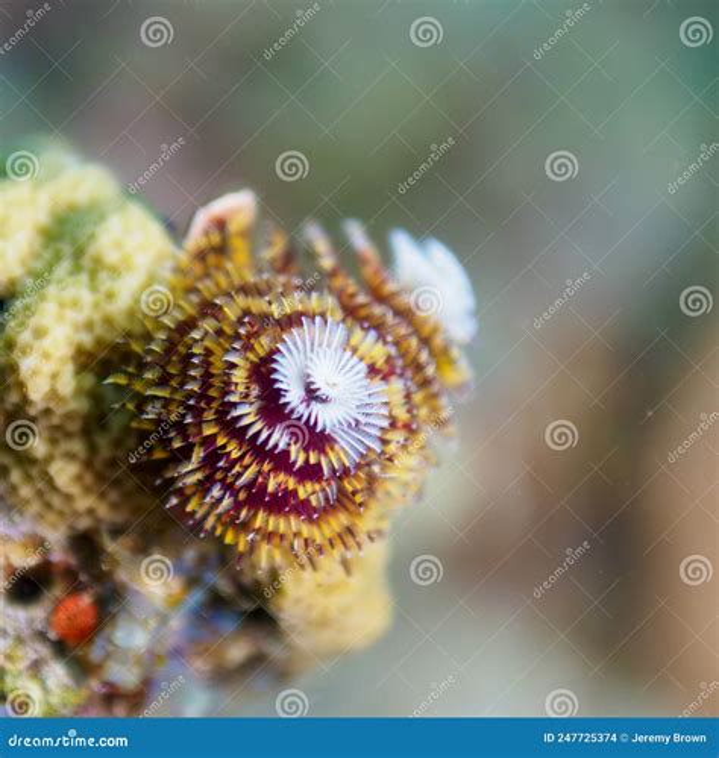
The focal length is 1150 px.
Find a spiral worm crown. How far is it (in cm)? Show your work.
Position in the image: (290, 391)
Edges: (217, 200), (354, 555)
Span in pixels = sqrt((354 - 217)**2 + (555 - 200)**2) = 381 px
Real span ~ 1.7 cm
Depth = focal length * real span / span in pixels = 1150 * 1.7 / 381 = 5.1 cm
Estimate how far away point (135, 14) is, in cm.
5.9
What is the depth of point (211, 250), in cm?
5.3
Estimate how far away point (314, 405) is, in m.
0.050
